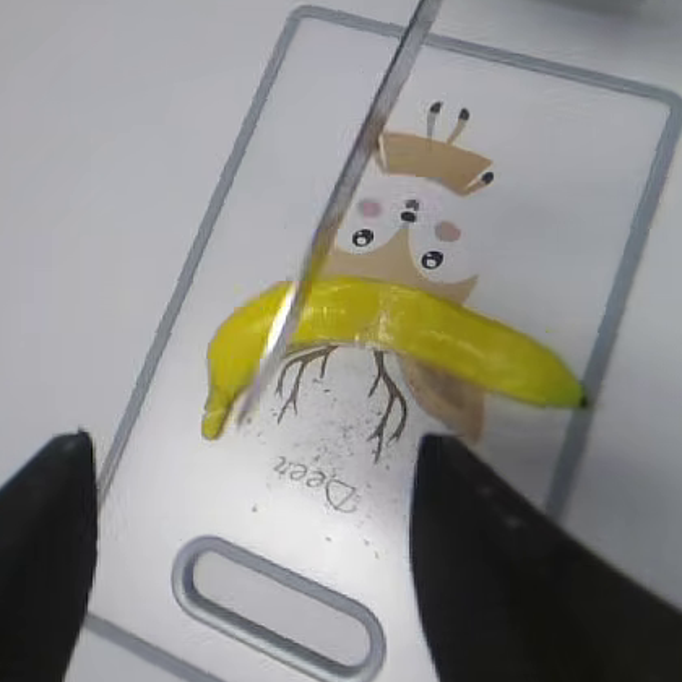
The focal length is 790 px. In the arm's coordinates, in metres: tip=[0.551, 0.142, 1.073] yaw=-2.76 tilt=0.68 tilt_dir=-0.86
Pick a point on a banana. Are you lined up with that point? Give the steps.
Banana: pixel (395, 322)
Where the gripper would land if it went straight down: (394, 506)
Gap right in the picture ≈ 0.007 m
Gap up in the picture ≈ 0.084 m
Picture right, in the arm's axes = (cos(yaw), sin(yaw)) = (cos(-2.76), sin(-2.76)) = (-0.928, -0.372)
Picture up, in the arm's axes = (-sin(yaw), cos(yaw)) = (0.372, -0.928)
Move = gap right * picture right + gap up * picture up = 0.007 * (-0.928, -0.372) + 0.084 * (0.372, -0.928) = (0.025, -0.081) m
New position = tip + move = (0.551, 0.142) + (0.025, -0.081) = (0.576, 0.061) m
Length of the move = sqrt(0.025^2 + (-0.081)^2) = 0.085 m
Lined up (within 0.02 m)? 0.085 >= 0.02, so no
